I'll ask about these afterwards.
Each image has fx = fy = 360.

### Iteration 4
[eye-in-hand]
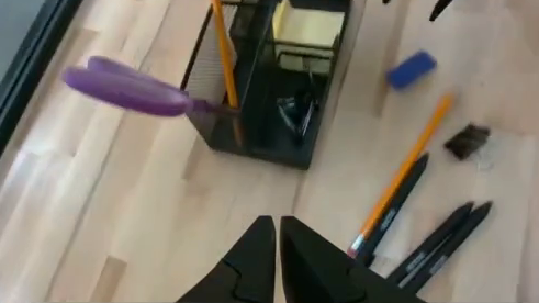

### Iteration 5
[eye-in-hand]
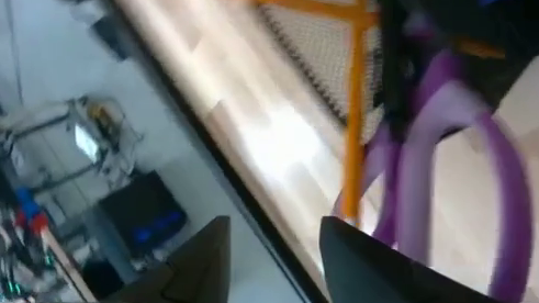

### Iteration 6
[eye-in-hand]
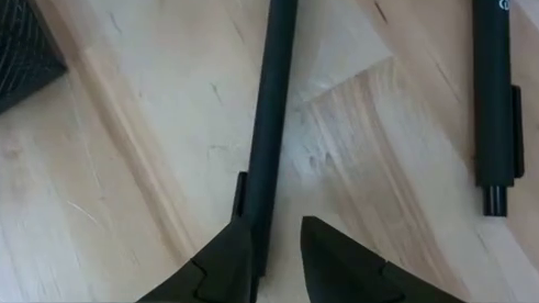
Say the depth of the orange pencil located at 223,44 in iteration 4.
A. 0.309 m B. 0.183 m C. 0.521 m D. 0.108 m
A
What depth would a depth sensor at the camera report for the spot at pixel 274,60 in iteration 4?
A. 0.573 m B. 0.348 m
B
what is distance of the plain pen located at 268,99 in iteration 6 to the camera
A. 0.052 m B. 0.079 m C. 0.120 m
C
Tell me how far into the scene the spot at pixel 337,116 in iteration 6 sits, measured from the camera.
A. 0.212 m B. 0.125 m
B
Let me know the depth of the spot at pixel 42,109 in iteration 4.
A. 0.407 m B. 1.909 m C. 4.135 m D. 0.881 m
A
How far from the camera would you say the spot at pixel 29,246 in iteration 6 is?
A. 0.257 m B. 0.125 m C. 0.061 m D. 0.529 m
B
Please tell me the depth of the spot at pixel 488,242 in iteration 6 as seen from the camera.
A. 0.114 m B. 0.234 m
A
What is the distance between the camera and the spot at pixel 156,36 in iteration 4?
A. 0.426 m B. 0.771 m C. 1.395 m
A
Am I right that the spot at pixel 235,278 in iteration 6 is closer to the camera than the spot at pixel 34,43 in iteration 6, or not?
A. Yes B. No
A
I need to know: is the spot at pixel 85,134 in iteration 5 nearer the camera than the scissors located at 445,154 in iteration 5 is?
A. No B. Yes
A
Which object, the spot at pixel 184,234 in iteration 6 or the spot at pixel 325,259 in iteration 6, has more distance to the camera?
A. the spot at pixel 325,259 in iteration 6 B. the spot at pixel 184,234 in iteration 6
B
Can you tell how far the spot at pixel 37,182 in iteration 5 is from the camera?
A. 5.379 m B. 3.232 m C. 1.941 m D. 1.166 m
B
